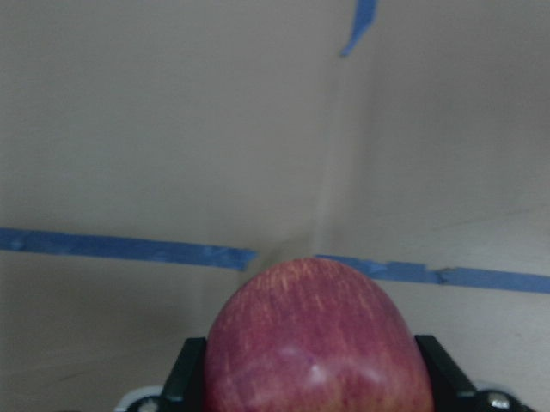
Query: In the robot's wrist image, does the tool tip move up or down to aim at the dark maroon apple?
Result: Up.
